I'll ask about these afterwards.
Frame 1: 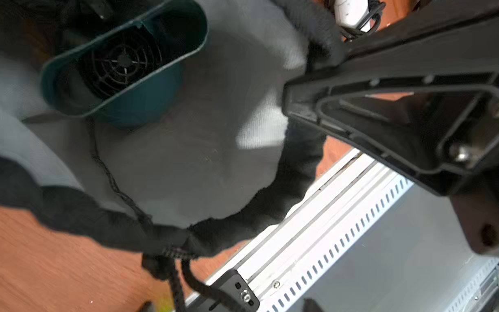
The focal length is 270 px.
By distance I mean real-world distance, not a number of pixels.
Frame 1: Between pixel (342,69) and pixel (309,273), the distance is 360 mm.
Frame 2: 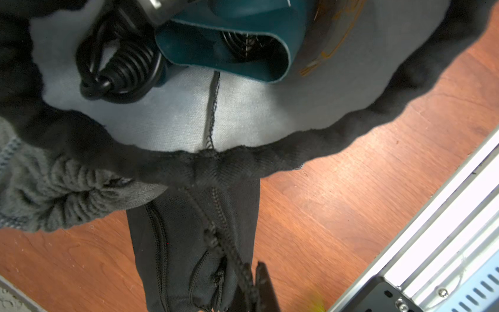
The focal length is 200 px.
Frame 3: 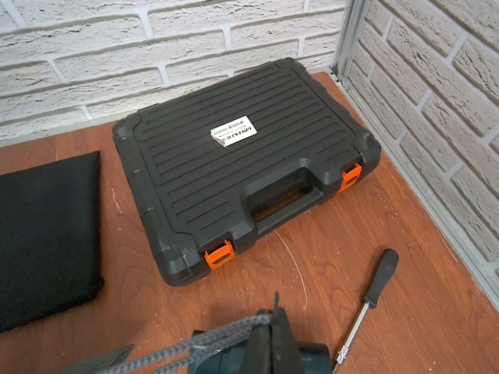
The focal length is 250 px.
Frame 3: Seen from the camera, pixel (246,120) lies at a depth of 406 mm.
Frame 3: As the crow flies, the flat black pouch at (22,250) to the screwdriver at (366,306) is 500 mm.
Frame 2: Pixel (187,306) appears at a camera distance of 178 mm.
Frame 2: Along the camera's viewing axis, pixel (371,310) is 238 mm out.
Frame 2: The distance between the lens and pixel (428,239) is 227 mm.
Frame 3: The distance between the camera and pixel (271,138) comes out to 388 mm.
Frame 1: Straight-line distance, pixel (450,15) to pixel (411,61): 24 mm.
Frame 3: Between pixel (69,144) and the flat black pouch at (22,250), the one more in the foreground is the flat black pouch at (22,250).
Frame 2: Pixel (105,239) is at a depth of 274 mm.
